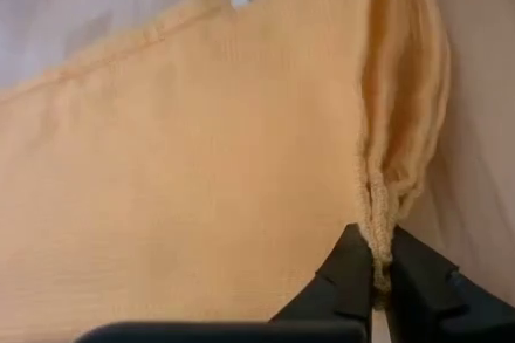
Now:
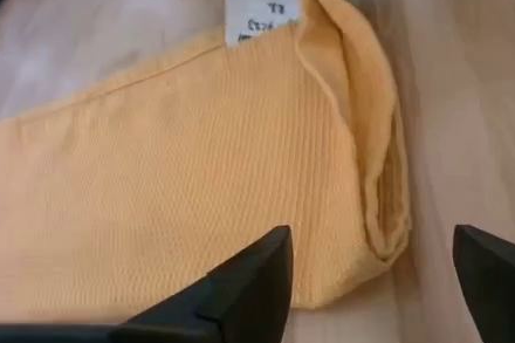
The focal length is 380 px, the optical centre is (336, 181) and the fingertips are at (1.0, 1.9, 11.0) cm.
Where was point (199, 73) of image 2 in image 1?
[198, 42]
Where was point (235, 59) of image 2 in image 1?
[242, 23]
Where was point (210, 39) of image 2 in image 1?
out of view
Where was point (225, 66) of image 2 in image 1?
[229, 33]
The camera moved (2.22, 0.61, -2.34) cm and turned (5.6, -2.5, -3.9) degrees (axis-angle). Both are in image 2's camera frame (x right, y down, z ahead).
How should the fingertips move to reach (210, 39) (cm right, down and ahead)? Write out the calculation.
Match in image 1: out of view, so can't triangulate
Estimated depth ≈ 27.7 cm
Right of the camera ≈ -9.3 cm
Down from the camera ≈ -10.5 cm
From the fingertips = (right, down, depth) - fingertips = (-9.3, -10.5, 27.7) - (1.0, 1.9, 11.0) = (-10.3, -12.4, 16.7) cm
If I closed now, would that point be between the fingertips? no
